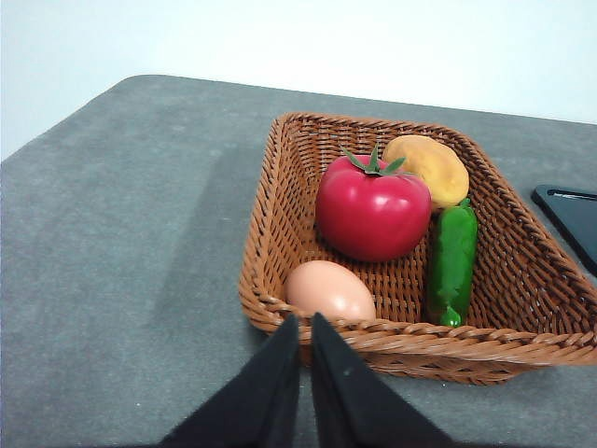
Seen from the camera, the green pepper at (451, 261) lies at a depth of 29.2 cm.
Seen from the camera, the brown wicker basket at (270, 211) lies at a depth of 27.2 cm.
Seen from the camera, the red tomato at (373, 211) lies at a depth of 28.4 cm.
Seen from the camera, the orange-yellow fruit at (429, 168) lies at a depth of 35.6 cm.
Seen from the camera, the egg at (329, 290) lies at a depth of 23.9 cm.
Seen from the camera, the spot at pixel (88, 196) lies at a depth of 37.7 cm.
